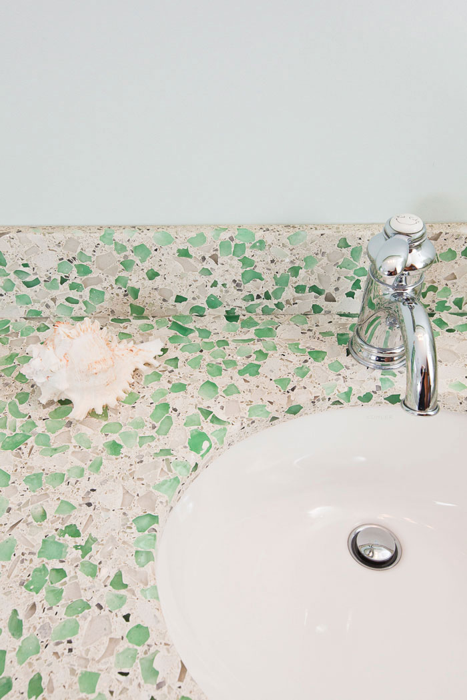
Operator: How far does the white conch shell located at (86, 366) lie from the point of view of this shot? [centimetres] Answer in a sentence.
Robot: The depth of the white conch shell located at (86, 366) is 74.6 cm.
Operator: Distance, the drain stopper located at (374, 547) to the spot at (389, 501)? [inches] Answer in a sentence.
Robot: The segment joining the drain stopper located at (374, 547) and the spot at (389, 501) has a length of 2.5 in.
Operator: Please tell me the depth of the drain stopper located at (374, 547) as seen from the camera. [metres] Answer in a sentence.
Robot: The drain stopper located at (374, 547) has a depth from the camera of 0.760 m.
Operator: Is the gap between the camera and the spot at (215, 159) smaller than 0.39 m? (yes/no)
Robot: No
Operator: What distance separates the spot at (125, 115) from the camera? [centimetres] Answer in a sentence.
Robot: The z-distance from the camera to the spot at (125, 115) is 74.9 cm.
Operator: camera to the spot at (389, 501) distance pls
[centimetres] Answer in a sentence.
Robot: From where the picture was taken, the spot at (389, 501) is about 80.1 cm away.
